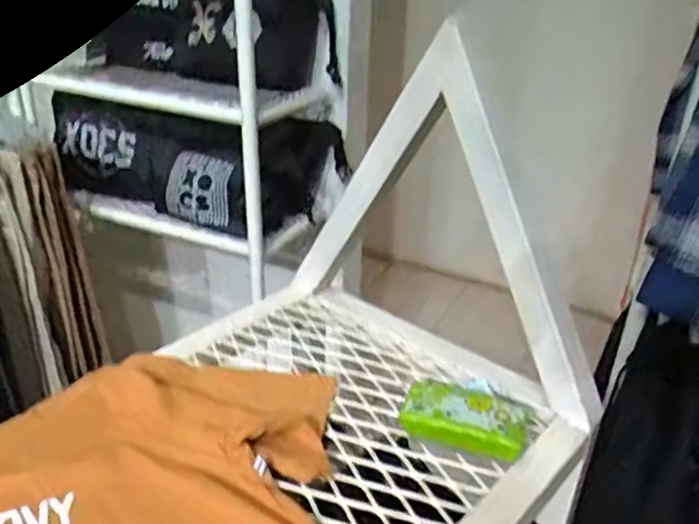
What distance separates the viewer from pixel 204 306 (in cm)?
195.3

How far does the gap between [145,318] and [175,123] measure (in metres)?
0.93

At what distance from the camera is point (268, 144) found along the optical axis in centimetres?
142.7

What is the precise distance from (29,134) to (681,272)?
3.928ft

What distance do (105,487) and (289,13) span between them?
1141 mm

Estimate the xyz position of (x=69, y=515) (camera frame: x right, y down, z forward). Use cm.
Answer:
(-21.6, 19.6, 48.9)

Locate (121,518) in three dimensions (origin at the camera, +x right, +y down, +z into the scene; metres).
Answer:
(-0.176, 0.198, 0.491)

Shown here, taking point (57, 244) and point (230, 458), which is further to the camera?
point (57, 244)

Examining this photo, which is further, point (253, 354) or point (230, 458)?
point (253, 354)

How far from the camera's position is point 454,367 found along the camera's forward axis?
0.67m

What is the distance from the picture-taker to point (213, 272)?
1871 mm

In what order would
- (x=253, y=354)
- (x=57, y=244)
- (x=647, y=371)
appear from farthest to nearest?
(x=57, y=244) > (x=647, y=371) > (x=253, y=354)

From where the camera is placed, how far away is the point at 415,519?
49.9 centimetres

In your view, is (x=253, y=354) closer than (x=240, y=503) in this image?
No

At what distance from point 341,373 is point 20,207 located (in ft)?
2.94

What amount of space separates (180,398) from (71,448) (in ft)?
0.33

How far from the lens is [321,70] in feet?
4.62

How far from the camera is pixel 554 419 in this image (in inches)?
23.89

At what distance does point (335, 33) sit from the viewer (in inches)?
52.64

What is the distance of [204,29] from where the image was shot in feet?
4.40

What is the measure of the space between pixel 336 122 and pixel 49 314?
0.77 m

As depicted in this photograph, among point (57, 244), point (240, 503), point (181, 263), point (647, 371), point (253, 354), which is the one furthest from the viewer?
point (181, 263)

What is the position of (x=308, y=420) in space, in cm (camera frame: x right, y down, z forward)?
(-3.7, 14.3, 57.1)
